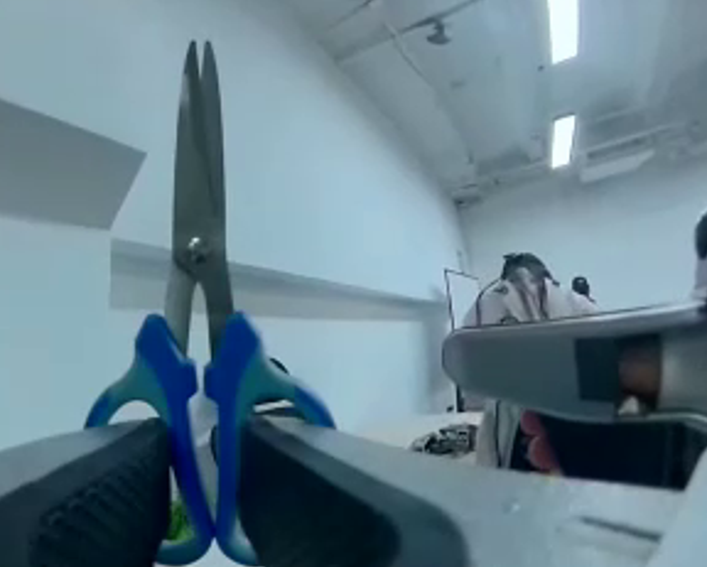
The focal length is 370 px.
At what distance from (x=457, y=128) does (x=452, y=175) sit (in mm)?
858

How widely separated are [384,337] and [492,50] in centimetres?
230.9

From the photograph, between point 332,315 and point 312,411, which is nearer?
point 312,411

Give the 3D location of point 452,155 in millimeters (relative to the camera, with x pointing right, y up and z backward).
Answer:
(1082, 1292, -3935)

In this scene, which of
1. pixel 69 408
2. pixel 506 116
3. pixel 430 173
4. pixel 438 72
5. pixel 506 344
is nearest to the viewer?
pixel 506 344

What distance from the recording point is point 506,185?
191.44 inches

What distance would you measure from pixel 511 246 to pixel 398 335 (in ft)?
9.20

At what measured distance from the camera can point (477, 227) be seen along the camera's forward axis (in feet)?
16.38

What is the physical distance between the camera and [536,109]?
358.1 centimetres

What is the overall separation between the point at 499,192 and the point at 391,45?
315.4cm

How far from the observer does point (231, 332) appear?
0.354 ft

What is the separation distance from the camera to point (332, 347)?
1.83 meters

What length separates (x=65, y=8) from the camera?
1.476 ft

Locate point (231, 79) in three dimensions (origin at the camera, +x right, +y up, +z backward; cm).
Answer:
(-40.8, 76.6, -121.0)

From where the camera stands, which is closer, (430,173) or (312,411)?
(312,411)

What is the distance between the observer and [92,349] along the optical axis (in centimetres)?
60.1

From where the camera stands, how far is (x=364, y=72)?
2480mm

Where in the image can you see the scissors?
(200,214)
